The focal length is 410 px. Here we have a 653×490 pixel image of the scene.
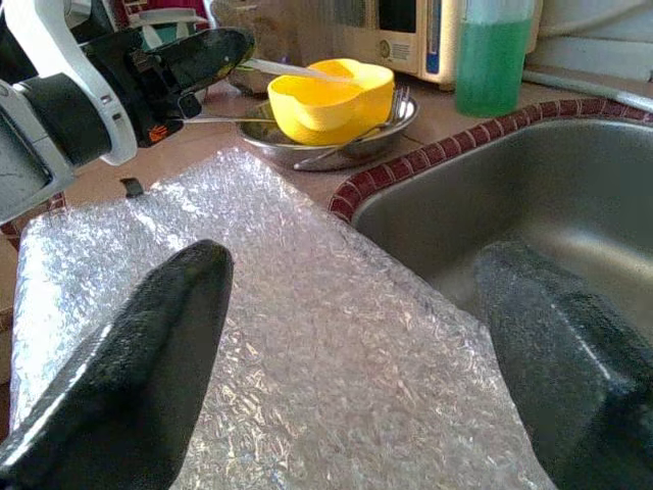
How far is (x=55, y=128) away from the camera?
7.75 inches

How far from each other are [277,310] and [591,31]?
0.48 metres

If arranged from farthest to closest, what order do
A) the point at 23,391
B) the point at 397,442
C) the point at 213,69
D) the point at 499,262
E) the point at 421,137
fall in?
the point at 421,137 → the point at 213,69 → the point at 23,391 → the point at 397,442 → the point at 499,262

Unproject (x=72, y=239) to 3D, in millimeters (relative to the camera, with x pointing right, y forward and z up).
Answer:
(-164, 266, -1)

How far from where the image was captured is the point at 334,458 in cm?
12.7

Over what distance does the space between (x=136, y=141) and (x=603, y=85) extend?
0.42 meters

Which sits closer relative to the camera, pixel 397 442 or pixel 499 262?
pixel 499 262

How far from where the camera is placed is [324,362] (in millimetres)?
158

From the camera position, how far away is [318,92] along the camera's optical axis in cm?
37.4

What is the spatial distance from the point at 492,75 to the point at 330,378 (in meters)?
0.33

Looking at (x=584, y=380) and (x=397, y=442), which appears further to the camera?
(x=397, y=442)

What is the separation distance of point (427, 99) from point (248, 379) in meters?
0.38

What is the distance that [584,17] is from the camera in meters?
0.45

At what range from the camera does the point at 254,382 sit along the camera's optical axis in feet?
0.51

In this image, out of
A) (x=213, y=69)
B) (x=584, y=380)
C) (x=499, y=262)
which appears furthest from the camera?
(x=213, y=69)

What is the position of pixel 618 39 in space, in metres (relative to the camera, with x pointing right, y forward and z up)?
(0.309, 0.430, 0.209)

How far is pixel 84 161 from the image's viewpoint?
0.21 m

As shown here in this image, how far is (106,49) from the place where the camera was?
0.21 metres

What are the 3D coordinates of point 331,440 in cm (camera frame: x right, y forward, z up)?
(0.2, 13.2, -6.5)

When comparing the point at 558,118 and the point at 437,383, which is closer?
the point at 437,383

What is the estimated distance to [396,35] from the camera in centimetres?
45.1

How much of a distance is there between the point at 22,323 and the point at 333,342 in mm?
164

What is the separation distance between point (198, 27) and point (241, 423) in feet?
1.60
